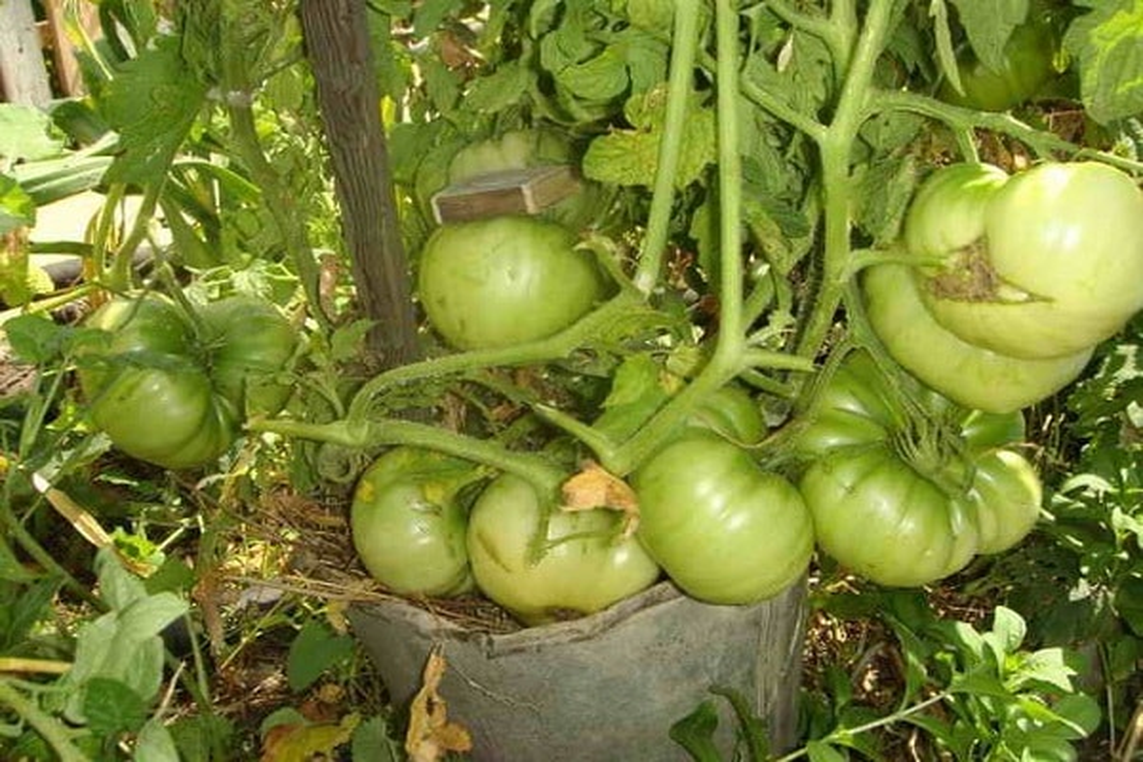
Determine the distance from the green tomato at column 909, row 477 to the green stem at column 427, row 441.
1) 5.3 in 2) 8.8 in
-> 2) 8.8 in
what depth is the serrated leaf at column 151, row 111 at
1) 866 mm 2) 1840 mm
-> 1) 866 mm
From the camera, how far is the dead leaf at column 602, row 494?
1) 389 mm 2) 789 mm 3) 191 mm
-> 2) 789 mm
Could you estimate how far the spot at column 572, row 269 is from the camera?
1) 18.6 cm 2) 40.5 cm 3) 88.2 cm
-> 3) 88.2 cm
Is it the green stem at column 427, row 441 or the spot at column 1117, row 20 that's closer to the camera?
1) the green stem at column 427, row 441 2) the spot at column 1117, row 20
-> 2) the spot at column 1117, row 20
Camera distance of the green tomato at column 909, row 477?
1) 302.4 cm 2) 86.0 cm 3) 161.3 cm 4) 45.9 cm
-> 2) 86.0 cm
